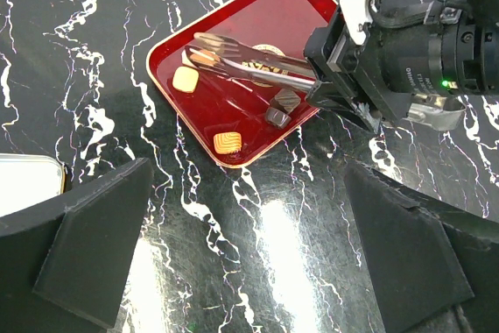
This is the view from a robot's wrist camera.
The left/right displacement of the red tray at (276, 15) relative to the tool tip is 2.8 centimeters right.
